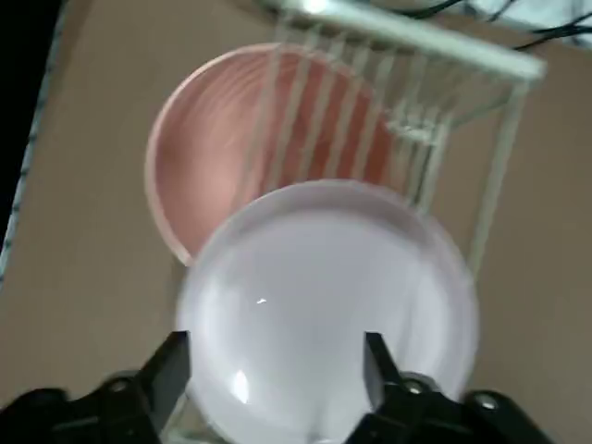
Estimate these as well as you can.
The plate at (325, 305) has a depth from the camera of 0.238 meters.
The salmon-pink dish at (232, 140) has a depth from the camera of 0.357 meters.
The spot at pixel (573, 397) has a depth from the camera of 0.430 meters.
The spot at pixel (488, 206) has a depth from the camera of 0.427 meters.
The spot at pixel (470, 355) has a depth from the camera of 0.227 meters.
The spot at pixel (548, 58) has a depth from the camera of 0.432 meters.
